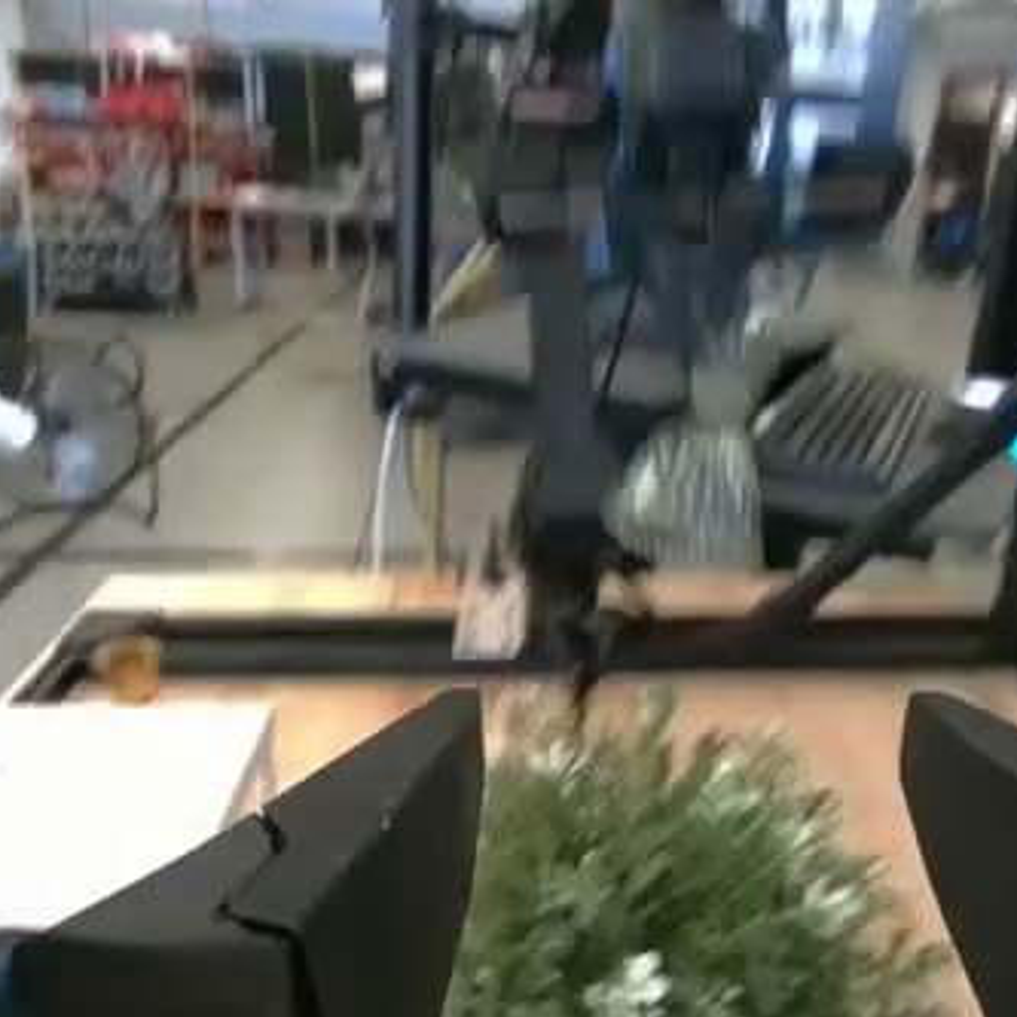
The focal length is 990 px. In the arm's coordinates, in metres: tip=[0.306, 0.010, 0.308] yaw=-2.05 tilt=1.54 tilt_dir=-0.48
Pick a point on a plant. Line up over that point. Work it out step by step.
Plant: at (697, 966)
Where the gripper would land: below the picture
Gap right in the picture ≈ 0.019 m
Gap up in the picture ≈ 0.128 m
Picture right, in the arm's axes = (cos(yaw), sin(yaw)) = (cos(-2.05), sin(-2.05)) = (-0.461, -0.887)
Picture up, in the arm's axes = (-sin(yaw), cos(yaw)) = (0.887, -0.461)
Move = gap right × picture right + gap up × picture up = 0.019 × (-0.461, -0.887) + 0.128 × (0.887, -0.461) = (0.105, -0.076) m
New position = tip + move = (0.306, 0.010) + (0.105, -0.076) = (0.411, -0.066) m
Length of the move = √(0.105² + (-0.076)²) = 0.130 m
Lined up before moving (within 0.02 m)? 0.130 ≥ 0.02, so no
